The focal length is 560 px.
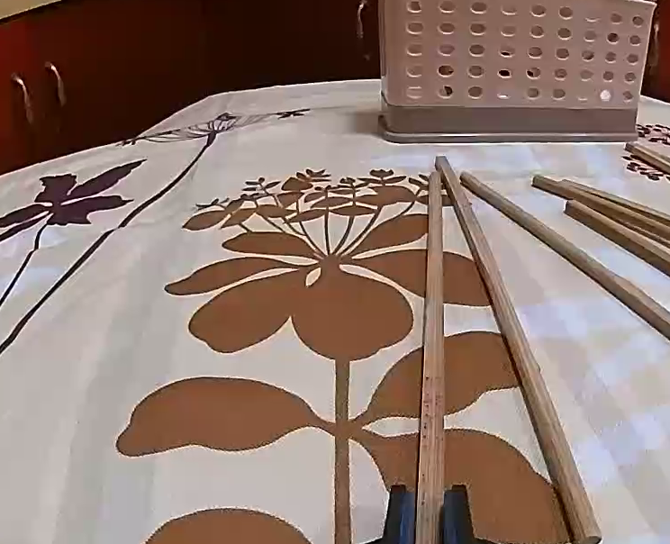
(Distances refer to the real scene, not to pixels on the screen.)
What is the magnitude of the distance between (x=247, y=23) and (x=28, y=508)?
3.083ft

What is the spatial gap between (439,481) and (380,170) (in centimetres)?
21.3

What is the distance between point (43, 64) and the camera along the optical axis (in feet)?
2.208

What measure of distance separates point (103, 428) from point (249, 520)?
0.063 metres

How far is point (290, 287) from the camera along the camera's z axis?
21.5cm

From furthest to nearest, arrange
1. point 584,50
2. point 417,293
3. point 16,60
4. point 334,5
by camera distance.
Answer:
point 334,5, point 16,60, point 584,50, point 417,293

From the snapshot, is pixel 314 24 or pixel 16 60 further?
pixel 314 24

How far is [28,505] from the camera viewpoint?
0.135m

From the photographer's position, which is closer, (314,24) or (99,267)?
(99,267)

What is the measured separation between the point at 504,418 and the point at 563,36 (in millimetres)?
274

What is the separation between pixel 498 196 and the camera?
0.263 m

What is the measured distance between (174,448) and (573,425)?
11.4cm

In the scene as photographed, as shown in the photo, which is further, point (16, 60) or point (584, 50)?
point (16, 60)

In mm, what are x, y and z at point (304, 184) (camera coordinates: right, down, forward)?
(-17, -48, 304)

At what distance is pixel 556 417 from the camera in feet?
0.468

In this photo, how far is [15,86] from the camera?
2.098ft

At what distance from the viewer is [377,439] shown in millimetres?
145

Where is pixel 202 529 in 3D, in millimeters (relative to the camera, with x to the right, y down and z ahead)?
(-35, 62, 125)

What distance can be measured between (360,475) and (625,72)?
1.084 ft

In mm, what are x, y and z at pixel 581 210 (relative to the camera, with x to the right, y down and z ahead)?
(115, -32, 245)

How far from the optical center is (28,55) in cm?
64.4

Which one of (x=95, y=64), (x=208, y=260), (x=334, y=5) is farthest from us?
(x=334, y=5)

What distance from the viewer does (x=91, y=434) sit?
158mm
